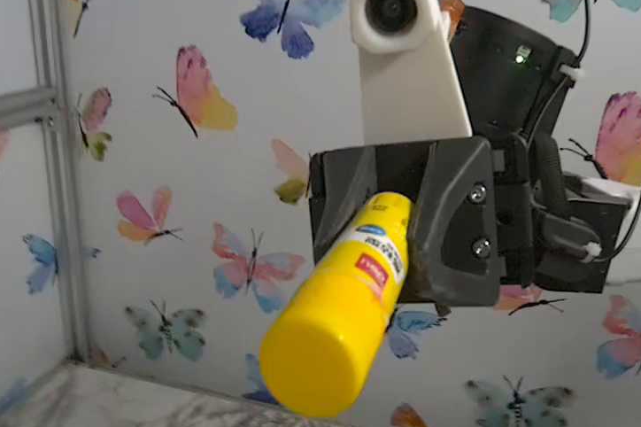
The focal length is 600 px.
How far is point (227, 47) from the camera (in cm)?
76.8
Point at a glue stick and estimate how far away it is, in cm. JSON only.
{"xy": [322, 340], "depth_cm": 12.8}
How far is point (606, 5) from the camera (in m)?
0.656
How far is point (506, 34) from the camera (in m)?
0.307
